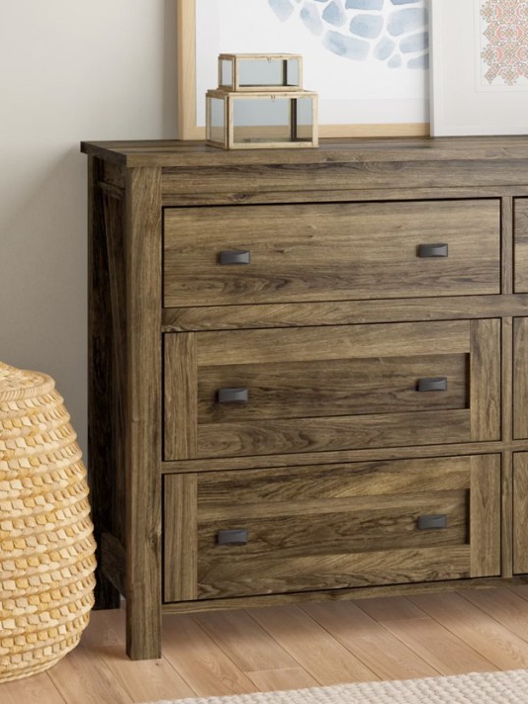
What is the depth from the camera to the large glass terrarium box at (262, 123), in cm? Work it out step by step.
Edges: (205, 119), (317, 119)
Physical span across the view ≈ 21.2 cm
Span in the image = 317 − 205 = 112 px
Focal length ≈ 1510 px
Depth = focal length × physical span / span in the image = 1510 × 21.2 / 112 = 285.8 cm
